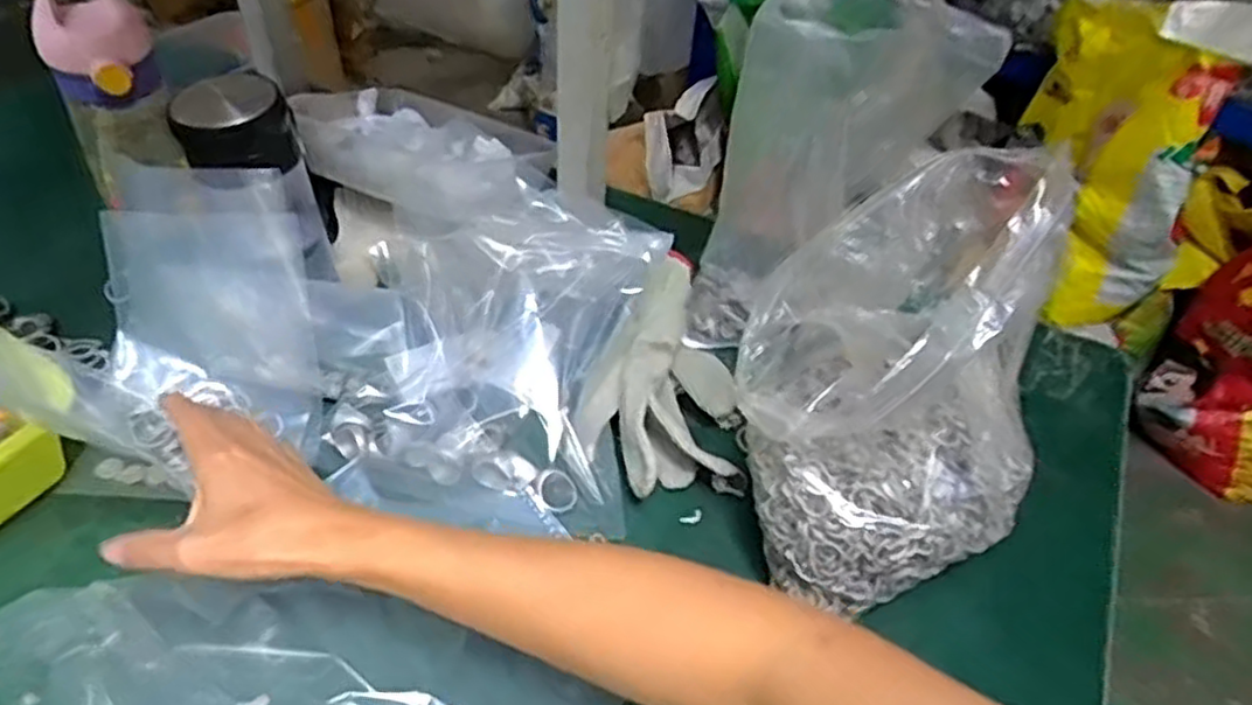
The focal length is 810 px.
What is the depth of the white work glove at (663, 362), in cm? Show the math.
Edges: (668, 251), (685, 487)
Actual span ≈ 16.2 cm
Apparent span = √((685 − 668)² + (487 − 251)²) = 237 px
Depth = focal length × actual span / apparent span = 810 × 16.2 / 237 = 55.4 cm
